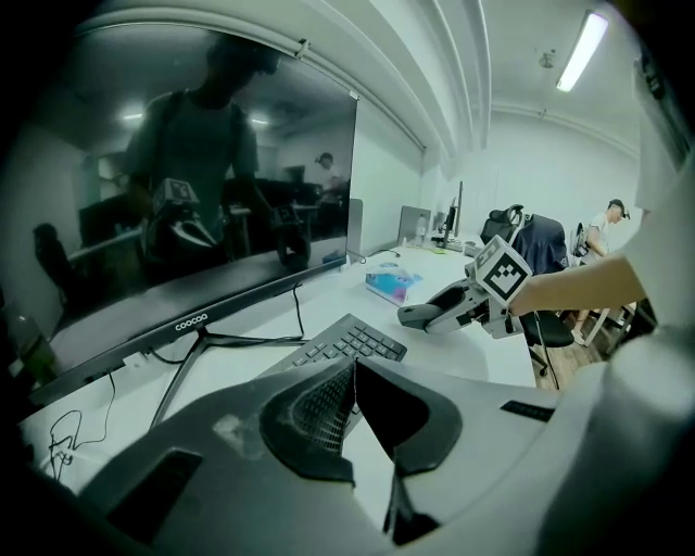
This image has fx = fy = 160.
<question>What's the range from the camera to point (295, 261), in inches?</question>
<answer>Roughly 10.5 inches.</answer>
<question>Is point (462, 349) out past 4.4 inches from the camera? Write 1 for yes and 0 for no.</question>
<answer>1</answer>
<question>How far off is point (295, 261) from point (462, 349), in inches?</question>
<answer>Roughly 13.7 inches.</answer>
